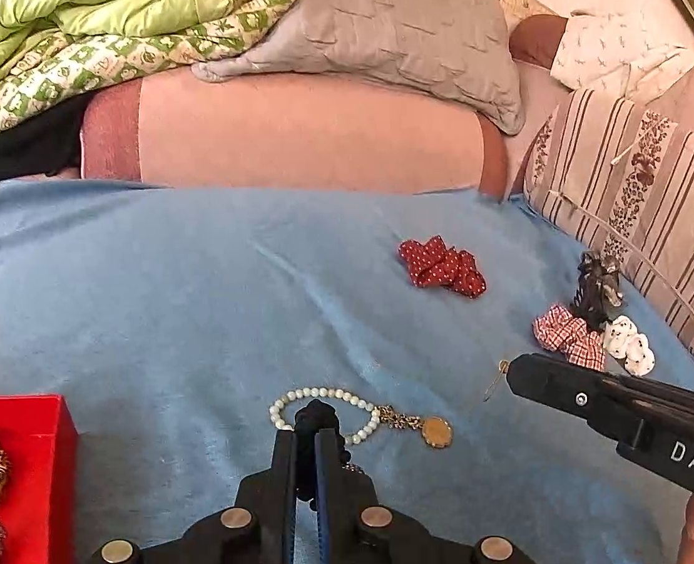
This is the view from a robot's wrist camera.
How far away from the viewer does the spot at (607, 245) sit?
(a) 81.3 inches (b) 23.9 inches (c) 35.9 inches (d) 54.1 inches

(b) 23.9 inches

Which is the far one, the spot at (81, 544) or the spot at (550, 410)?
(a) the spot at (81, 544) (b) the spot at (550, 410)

(b) the spot at (550, 410)

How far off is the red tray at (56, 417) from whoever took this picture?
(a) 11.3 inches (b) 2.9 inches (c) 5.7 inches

(c) 5.7 inches

